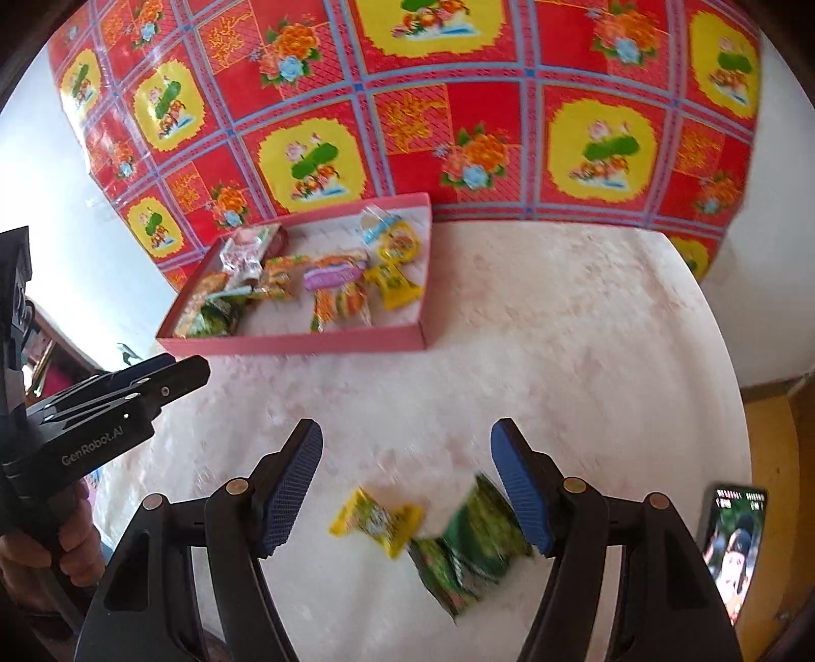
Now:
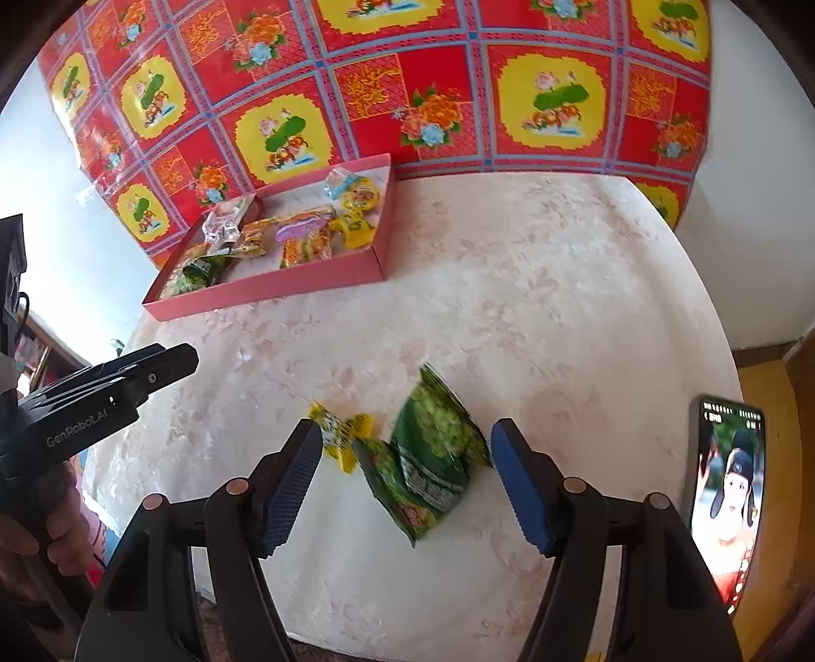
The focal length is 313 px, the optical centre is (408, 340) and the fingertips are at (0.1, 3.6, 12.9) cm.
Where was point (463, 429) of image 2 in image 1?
[512, 532]
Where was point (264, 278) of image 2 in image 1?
[294, 338]
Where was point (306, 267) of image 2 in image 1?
[343, 332]
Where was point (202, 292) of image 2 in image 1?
[222, 339]
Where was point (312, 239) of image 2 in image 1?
[347, 295]
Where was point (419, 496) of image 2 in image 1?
[468, 590]
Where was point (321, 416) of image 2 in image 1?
[368, 507]
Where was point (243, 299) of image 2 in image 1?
[268, 350]
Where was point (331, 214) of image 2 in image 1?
[366, 262]
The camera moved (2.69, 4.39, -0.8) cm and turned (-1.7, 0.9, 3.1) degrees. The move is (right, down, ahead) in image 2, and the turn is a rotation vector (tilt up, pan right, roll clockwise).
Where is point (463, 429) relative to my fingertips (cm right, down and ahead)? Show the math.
Same point in image 1: (512, 532)
Lens distortion: too large to triangulate
Estimated depth ≈ 13.0 cm
Right of the camera ≈ 2.4 cm
Down from the camera ≈ 3.9 cm
From the fingertips = (right, down, depth) - fingertips = (2.4, 3.9, 13.0) - (0.1, 3.6, 12.9) = (2.3, 0.3, 0.1) cm
Between the fingers? maybe
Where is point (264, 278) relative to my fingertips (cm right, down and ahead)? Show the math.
Same point in image 1: (294, 338)
Lens distortion: too large to triangulate
Estimated depth ≈ 21.9 cm
Right of the camera ≈ -11.0 cm
Down from the camera ≈ -4.7 cm
From the fingertips = (right, down, depth) - fingertips = (-11.0, -4.7, 21.9) - (0.1, 3.6, 12.9) = (-11.1, -8.3, 9.0) cm
Between the fingers? no
